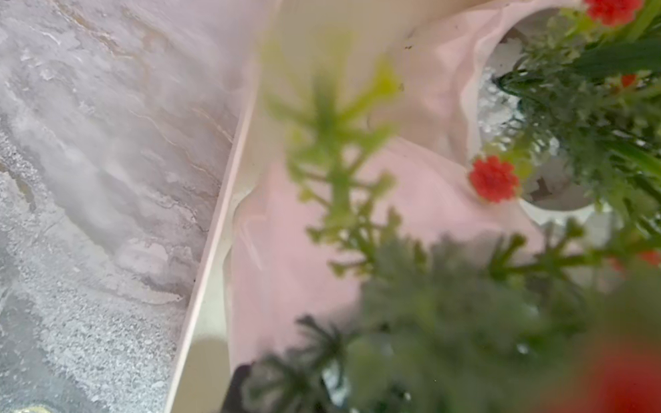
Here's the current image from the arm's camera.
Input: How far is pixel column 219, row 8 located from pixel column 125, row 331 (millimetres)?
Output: Roughly 153 mm.
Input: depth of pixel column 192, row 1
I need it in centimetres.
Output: 20.2 cm from the camera.
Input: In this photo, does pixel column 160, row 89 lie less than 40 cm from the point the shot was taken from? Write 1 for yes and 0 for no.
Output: 1
